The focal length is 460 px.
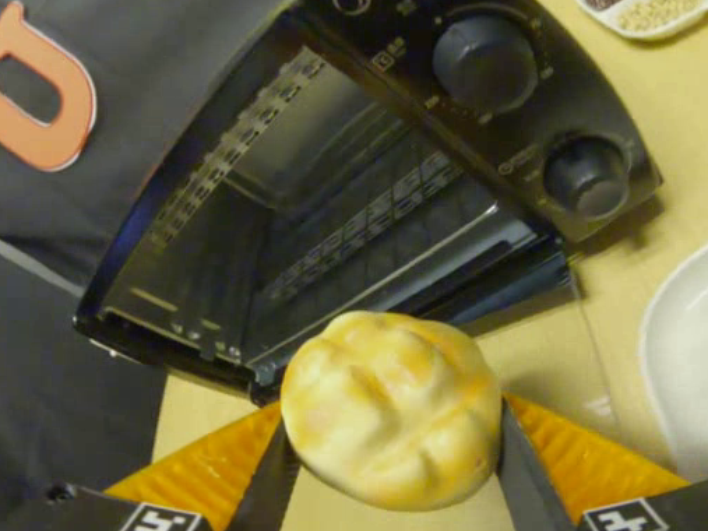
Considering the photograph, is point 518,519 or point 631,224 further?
point 631,224

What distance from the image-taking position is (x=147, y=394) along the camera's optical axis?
2.407ft

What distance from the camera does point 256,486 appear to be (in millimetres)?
93

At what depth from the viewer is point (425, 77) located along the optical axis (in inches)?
5.45

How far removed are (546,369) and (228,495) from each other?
0.665 ft

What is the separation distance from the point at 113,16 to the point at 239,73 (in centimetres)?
56.1

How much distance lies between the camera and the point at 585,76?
13.2cm

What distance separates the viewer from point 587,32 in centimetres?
31.5

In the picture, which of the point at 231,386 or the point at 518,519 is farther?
the point at 231,386

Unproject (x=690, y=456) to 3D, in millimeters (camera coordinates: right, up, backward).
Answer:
(147, -104, -140)

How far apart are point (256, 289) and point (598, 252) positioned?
273 mm

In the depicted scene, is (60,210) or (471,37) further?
(60,210)

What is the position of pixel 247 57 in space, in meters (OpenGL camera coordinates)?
(-0.039, 0.081, -0.138)

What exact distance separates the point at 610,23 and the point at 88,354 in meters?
0.911

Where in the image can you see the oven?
[358, 164]

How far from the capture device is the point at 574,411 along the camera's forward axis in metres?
0.206

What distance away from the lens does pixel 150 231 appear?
0.218 m

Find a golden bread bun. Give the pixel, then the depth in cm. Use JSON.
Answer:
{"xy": [390, 407], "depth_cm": 11.6}

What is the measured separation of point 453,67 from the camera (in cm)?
12.5
